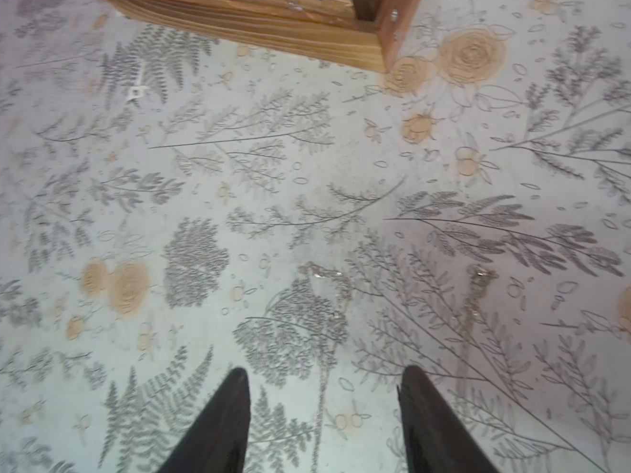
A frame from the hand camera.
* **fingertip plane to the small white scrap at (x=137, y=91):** 22.7 cm
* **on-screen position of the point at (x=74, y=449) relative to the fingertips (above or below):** Below
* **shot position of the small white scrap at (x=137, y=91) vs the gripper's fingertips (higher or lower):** Higher
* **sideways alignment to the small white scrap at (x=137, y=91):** Left 16.5 cm
